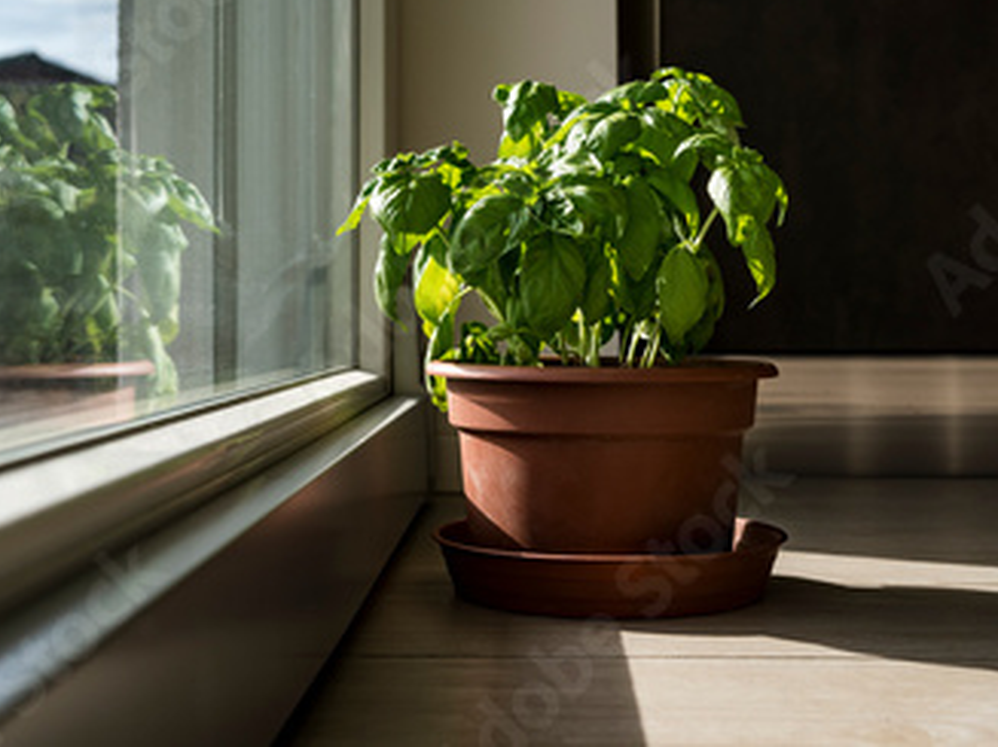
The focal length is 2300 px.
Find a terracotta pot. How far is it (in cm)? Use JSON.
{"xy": [602, 452], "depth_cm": 110.2}
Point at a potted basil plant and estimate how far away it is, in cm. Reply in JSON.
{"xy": [584, 312], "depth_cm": 108.9}
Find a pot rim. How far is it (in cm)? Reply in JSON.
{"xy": [611, 373], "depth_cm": 109.0}
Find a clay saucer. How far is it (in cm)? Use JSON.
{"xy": [611, 577], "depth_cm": 108.9}
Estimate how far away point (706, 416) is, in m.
1.11
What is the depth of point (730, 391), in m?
1.12
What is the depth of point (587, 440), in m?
1.10
